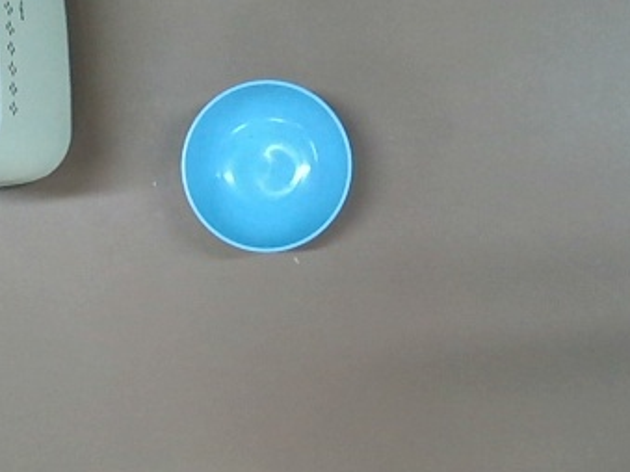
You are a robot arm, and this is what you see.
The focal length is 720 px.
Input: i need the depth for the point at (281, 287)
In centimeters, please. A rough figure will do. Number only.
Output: 63
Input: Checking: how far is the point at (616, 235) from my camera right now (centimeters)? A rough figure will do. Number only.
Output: 63
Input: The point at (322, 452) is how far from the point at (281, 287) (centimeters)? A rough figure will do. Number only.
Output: 15
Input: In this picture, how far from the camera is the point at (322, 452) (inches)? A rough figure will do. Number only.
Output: 25
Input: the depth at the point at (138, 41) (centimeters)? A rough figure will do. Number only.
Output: 62
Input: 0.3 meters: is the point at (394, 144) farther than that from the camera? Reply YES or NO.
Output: YES
